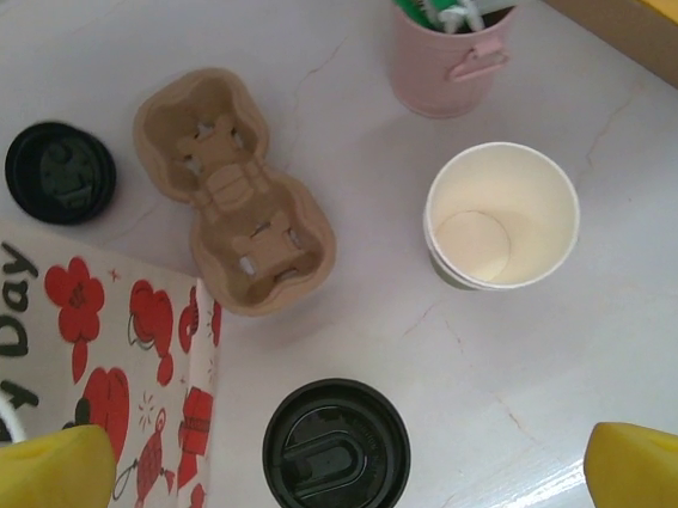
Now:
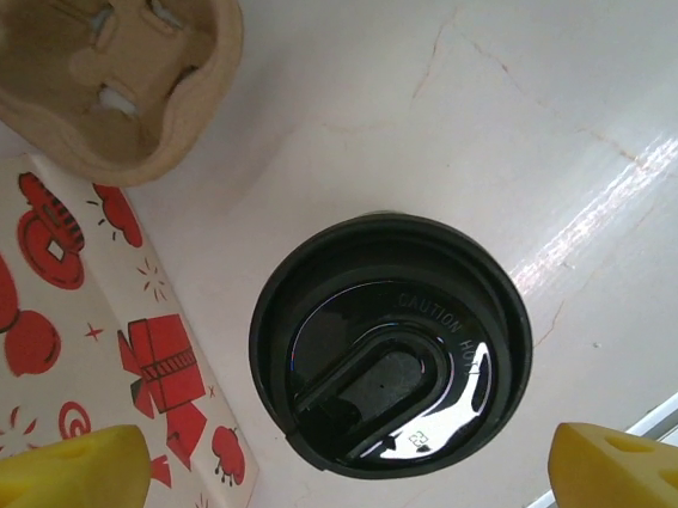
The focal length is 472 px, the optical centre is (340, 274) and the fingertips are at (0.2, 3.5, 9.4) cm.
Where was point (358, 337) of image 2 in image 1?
[328, 432]
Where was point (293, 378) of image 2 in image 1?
[289, 439]
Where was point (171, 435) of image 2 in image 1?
[180, 466]
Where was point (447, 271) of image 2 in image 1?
[380, 419]
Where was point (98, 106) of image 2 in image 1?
[238, 266]
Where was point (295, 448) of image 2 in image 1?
[272, 477]
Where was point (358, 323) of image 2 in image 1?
[331, 425]
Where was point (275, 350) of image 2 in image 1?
[285, 422]
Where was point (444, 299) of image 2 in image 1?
[374, 431]
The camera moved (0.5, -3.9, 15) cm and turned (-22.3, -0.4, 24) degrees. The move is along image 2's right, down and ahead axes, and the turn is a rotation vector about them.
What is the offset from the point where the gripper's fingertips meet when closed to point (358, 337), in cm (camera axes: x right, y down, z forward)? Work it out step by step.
Same point in image 1: (328, 432)
Lens distortion: small
Corrected for the turn = (328, 432) rotated by (22.3, 0.4, -24) degrees = (357, 239)
Shift in y = 239 - 337 = -98 px
Pixels from centre = 239 - 274 = -35 px
Depth = (focal length * move down - pixels from centre * move ahead) / shift = (472 * (-3.9) - (-35) * 15) / (-98) = (-1840.8 - (-525)) / (-98) = -1315.8 / (-98) = 13.4 cm
Right of the camera = (x - centre x) * depth / focal length = (358 - 340) * 13.4 / 472 = 0.5 cm
Down from the camera = (y - centre y) * depth / focal length = (337 - 274) * 13.4 / 472 = 1.8 cm
From the fingertips = (right, down, depth) - fingertips = (0.5, 1.8, 13.4) - (0.2, 3.5, 9.4) = (0.3, -1.7, 4.0) cm
Is that point where the fingertips would close? no
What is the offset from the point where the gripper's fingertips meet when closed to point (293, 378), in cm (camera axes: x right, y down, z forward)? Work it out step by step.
Same point in image 1: (289, 439)
Lens distortion: small
Corrected for the turn = (289, 439) rotated by (22.3, 0.4, -24) degrees = (326, 259)
Shift in y = 259 - 378 = -119 px
Pixels from centre = 259 - 274 = -15 px
Depth = (focal length * move down - pixels from centre * move ahead) / shift = (472 * (-3.9) - (-15) * 15) / (-119) = (-1840.8 - (-225)) / (-119) = -1615.8 / (-119) = 13.6 cm
Right of the camera = (x - centre x) * depth / focal length = (293 - 340) * 13.6 / 472 = -1.4 cm
Down from the camera = (y - centre y) * depth / focal length = (378 - 274) * 13.6 / 472 = 3.0 cm
From the fingertips = (right, down, depth) - fingertips = (-1.4, 3.0, 13.6) - (0.2, 3.5, 9.4) = (-1.6, -0.5, 4.2) cm
Is that point where the fingertips would close? no
